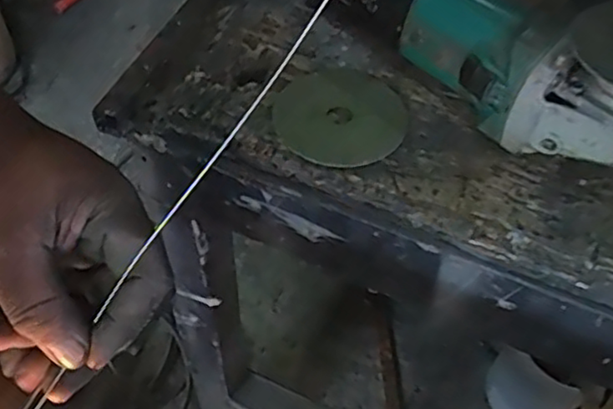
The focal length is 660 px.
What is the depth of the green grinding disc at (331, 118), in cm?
42.2
